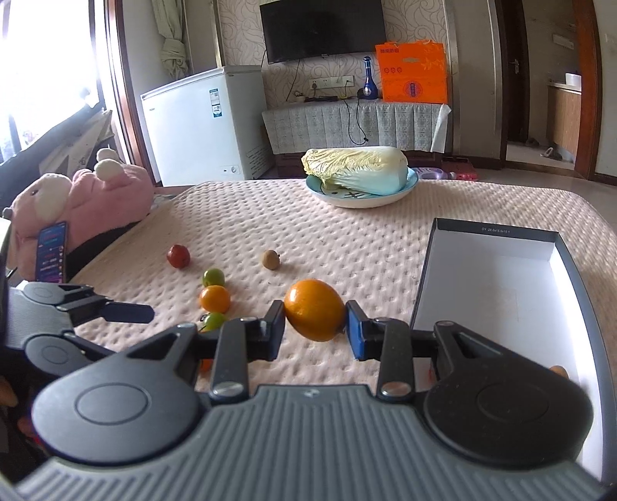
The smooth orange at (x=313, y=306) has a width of 0.032m.
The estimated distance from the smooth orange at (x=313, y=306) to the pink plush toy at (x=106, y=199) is 0.512m.
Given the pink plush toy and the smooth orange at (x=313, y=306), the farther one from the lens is the pink plush toy.
